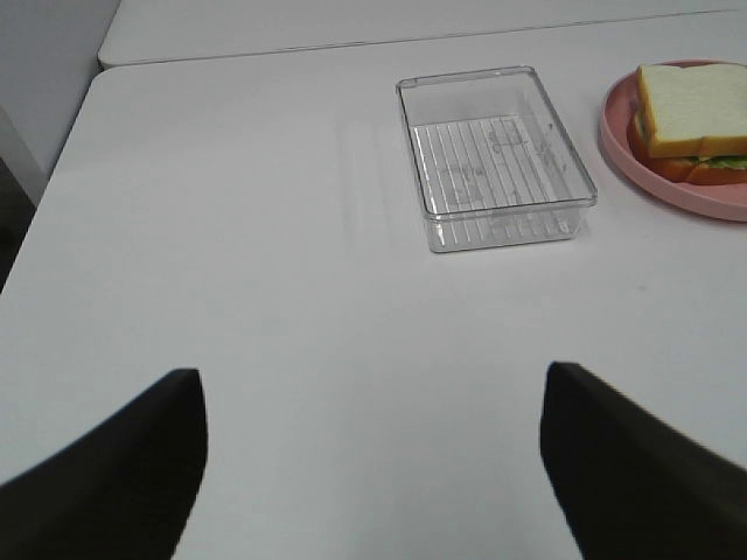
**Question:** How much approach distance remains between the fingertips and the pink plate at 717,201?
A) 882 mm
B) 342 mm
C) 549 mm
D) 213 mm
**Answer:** B

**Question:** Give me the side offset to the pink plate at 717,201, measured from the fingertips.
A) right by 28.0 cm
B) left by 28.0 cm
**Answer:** A

